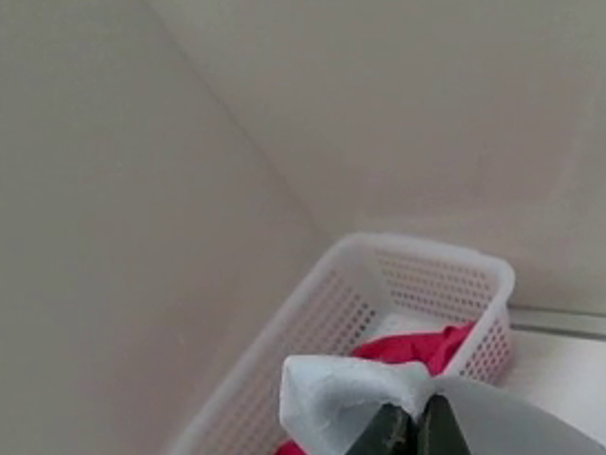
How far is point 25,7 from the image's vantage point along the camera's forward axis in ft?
2.63

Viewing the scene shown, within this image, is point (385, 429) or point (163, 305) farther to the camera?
point (163, 305)

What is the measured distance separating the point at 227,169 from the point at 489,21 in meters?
0.39

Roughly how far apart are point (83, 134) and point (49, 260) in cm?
11.8

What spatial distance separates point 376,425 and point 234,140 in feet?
2.75

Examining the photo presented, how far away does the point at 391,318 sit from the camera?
1013 mm

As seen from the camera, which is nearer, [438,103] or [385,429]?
[385,429]

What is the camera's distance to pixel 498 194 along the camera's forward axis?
2.576ft

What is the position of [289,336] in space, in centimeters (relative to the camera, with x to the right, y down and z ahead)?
(-1.3, 11.9, 95.8)

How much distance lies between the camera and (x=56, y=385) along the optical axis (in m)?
0.83

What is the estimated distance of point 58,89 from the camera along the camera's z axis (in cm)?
82.3

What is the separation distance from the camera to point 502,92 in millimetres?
677

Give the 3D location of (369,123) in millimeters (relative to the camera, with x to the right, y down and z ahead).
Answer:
(62, -94, 809)

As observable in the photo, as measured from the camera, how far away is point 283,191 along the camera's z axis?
3.280ft

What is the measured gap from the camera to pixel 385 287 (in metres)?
1.00

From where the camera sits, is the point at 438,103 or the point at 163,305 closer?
the point at 438,103

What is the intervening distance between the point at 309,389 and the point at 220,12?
68.6cm

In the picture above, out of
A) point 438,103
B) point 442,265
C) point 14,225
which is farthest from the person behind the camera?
point 442,265

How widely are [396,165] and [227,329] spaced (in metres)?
0.27

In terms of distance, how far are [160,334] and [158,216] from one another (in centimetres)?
11.7

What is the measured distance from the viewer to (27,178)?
80.6cm

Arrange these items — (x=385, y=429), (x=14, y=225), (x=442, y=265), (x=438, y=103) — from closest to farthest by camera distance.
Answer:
(x=385, y=429) < (x=438, y=103) < (x=14, y=225) < (x=442, y=265)

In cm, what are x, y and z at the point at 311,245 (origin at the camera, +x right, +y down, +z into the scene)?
(1.3, 2.2, 103.2)
